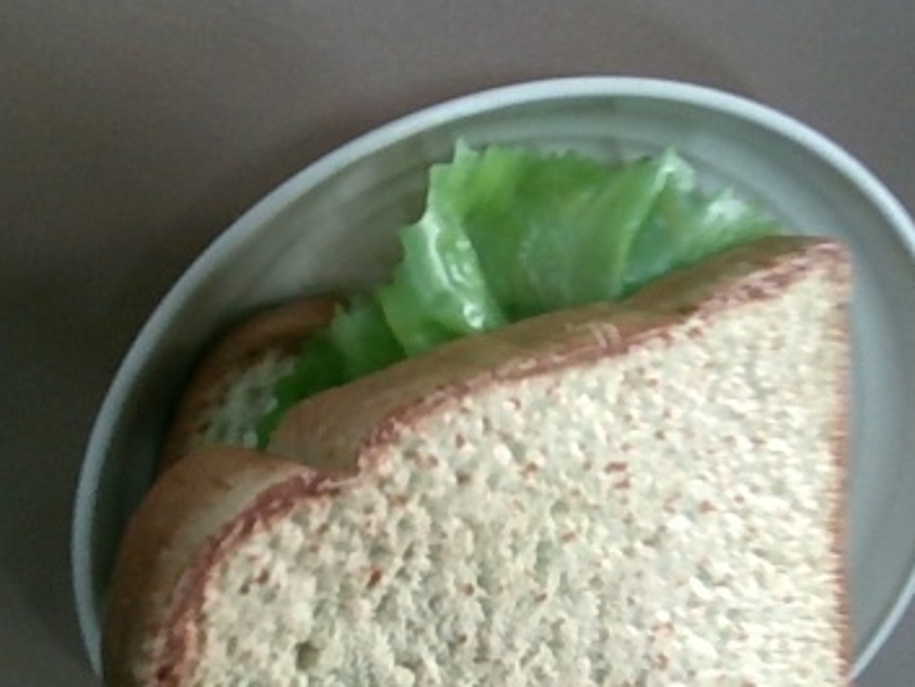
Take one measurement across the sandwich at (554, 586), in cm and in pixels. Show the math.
Physical span ≈ 12.8 cm
Endpoints: (109, 590), (845, 585)
Span in the image = √((845 - 109)² + (590 - 585)²) = 736 px
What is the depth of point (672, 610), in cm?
16.8
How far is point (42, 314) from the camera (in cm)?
19.4
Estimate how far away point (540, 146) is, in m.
0.189
